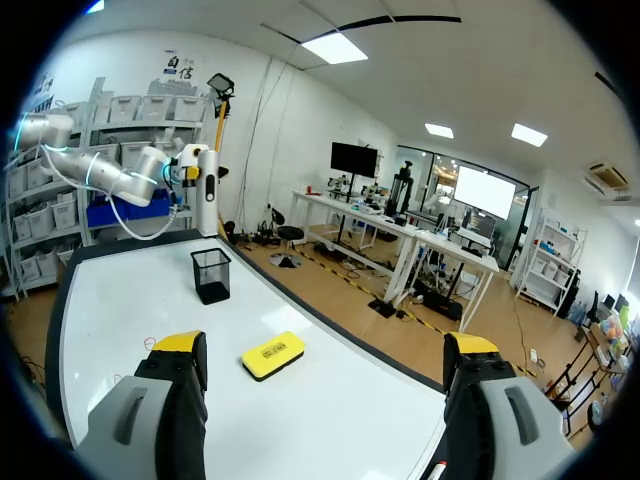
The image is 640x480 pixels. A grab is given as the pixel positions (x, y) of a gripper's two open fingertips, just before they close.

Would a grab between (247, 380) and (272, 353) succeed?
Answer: No

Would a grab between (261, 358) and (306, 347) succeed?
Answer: No

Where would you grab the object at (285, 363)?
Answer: [[269, 338], [302, 368]]

